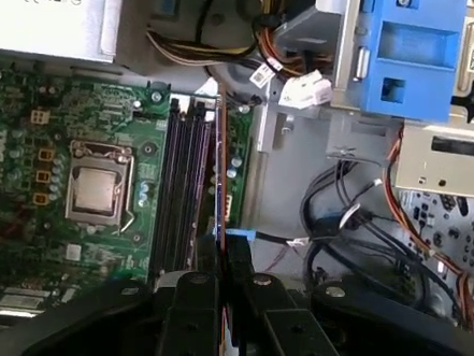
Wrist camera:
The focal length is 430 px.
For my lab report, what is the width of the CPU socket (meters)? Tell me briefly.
In reality, the CPU socket is 0.050 metres wide.
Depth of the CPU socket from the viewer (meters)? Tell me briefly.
The camera sees the CPU socket at a depth of 0.345 metres.
